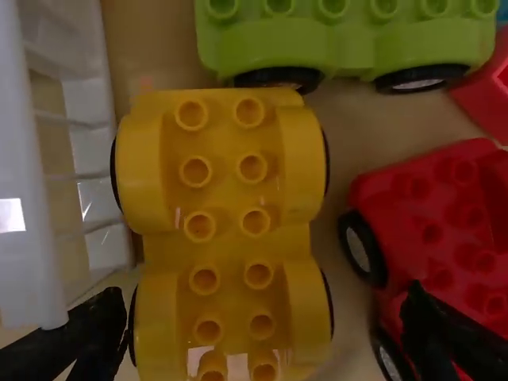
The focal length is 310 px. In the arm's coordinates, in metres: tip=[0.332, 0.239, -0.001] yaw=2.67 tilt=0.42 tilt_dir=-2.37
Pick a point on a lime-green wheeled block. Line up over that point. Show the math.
Lime-green wheeled block: pixel (367, 40)
Spot straight below the gripper: (262, 305)
Error right in the picture ≈ 0.035 m
Error up in the picture ≈ 0.083 m
Picture right, in the arm's axes = (cos(yaw), sin(yaw)) = (cos(2.67), sin(2.67)) = (-0.891, 0.454)
Picture up, in the arm's axes = (-sin(yaw), cos(yaw)) = (-0.454, -0.891)
Move = error right × picture right + error up × picture up = 0.035 × (-0.891, 0.454) + 0.083 × (-0.454, -0.891) = (-0.069, -0.058) m
New position = tip + move = (0.332, 0.239) + (-0.069, -0.058) = (0.263, 0.181) m
Distance to move = √((-0.069)² + (-0.058)²) = 0.090 m
Already lined up (within 0.02 m)? 0.090 ≥ 0.02, so no
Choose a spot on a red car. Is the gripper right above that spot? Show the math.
Red car: pixel (425, 221)
Spot straight below the gripper: (262, 305)
Error right in the picture ≈ 0.052 m
Error up in the picture ≈ 0.025 m
Picture right, in the arm's axes = (cos(yaw), sin(yaw)) = (cos(2.67), sin(2.67)) = (-0.891, 0.454)
Picture up, in the arm's axes = (-sin(yaw), cos(yaw)) = (-0.454, -0.891)
Move = error right × picture right + error up × picture up = 0.052 × (-0.891, 0.454) + 0.025 × (-0.454, -0.891) = (-0.058, 0.001) m
New position = tip + move = (0.332, 0.239) + (-0.058, 0.001) = (0.274, 0.240) m
Distance to move = √((-0.058)² + 0.001²) = 0.058 m
Lined up (within 0.02 m)? 0.058 ≥ 0.02, so no
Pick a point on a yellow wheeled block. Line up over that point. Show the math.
Yellow wheeled block: pixel (221, 168)
Spot straight below the gripper: (262, 305)
Error right in the picture ≈ -0.012 m
Error up in the picture ≈ 0.042 m
Picture right, in the arm's axes = (cos(yaw), sin(yaw)) = (cos(2.67), sin(2.67)) = (-0.891, 0.454)
Picture up, in the arm's axes = (-sin(yaw), cos(yaw)) = (-0.454, -0.891)
Move = error right × picture right + error up × picture up = -0.012 × (-0.891, 0.454) + 0.042 × (-0.454, -0.891) = (-0.008, -0.043) m
New position = tip + move = (0.332, 0.239) + (-0.008, -0.043) = (0.324, 0.196) m
Distance to move = √((-0.008)² + (-0.043)²) = 0.044 m
Already lined up (within 0.02 m)? 0.044 ≥ 0.02, so no
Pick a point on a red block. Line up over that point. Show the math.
Red block: pixel (482, 94)
Spot straight below the gripper: (262, 305)
Error right in the picture ≈ 0.080 m
Error up in the picture ≈ 0.069 m
Picture right, in the arm's axes = (cos(yaw), sin(yaw)) = (cos(2.67), sin(2.67)) = (-0.891, 0.454)
Picture up, in the arm's axes = (-sin(yaw), cos(yaw)) = (-0.454, -0.891)
Move = error right × picture right + error up × picture up = 0.080 × (-0.891, 0.454) + 0.069 × (-0.454, -0.891) = (-0.103, -0.025) m
New position = tip + move = (0.332, 0.239) + (-0.103, -0.025) = (0.229, 0.214) m
Distance to move = √((-0.103)² + (-0.025)²) = 0.106 m
Already lined up (within 0.02 m)? 0.106 ≥ 0.02, so no
